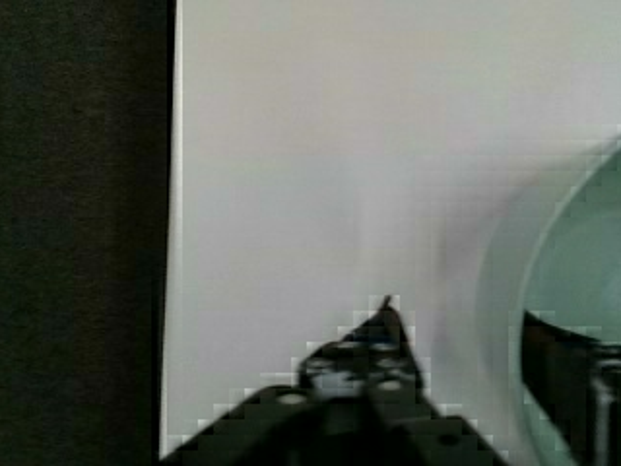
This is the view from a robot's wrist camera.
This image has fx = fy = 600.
closer to camera (the spot at pixel (228, 441) vs the spot at pixel (536, 412)) - the spot at pixel (228, 441)
closer to camera (the spot at pixel (548, 408) vs the spot at pixel (379, 391)) - the spot at pixel (379, 391)
closer to camera (the spot at pixel (323, 414) vs the spot at pixel (259, 68)) - the spot at pixel (323, 414)
depth at the spot at pixel (264, 430) - 97 mm
spatial distance the spot at pixel (536, 412) to the spot at pixel (259, 68) - 131 mm
